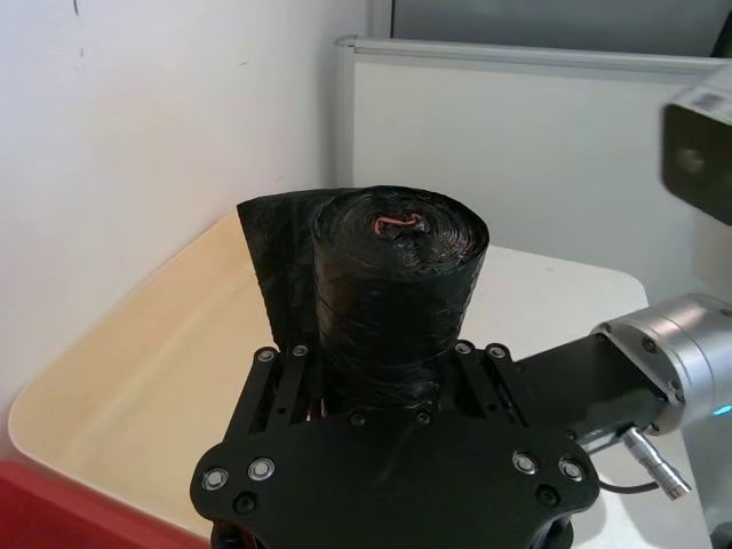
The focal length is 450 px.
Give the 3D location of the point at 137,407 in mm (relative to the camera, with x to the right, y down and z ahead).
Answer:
(-219, 127, 430)

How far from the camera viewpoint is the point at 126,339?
42.6 cm

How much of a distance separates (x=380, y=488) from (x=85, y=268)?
1.163 ft

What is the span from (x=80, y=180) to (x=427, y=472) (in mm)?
352

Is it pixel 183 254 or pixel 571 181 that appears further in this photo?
pixel 571 181

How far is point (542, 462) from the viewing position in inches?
4.53

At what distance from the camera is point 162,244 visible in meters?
0.454

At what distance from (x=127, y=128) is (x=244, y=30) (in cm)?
18.5

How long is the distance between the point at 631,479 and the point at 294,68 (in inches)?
24.20

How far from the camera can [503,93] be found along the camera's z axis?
0.622 metres

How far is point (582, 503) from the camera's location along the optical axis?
4.10 inches

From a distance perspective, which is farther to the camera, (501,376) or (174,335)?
(174,335)

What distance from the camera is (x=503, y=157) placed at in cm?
67.6

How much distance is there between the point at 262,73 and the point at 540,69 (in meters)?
0.359

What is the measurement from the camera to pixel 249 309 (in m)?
0.545

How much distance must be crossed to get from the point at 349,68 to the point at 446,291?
0.588 meters

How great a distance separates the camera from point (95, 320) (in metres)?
0.393

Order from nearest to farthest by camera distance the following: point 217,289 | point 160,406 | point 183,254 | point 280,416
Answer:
1. point 280,416
2. point 160,406
3. point 183,254
4. point 217,289

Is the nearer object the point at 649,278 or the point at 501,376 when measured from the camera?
the point at 501,376

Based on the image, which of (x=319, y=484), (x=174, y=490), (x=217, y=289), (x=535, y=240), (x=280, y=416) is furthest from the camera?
(x=535, y=240)

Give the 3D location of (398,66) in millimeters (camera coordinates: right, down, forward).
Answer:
(48, -295, 633)

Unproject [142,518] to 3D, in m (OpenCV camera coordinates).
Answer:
(-0.132, 0.144, 0.265)

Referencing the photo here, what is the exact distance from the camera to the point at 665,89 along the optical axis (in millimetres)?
579
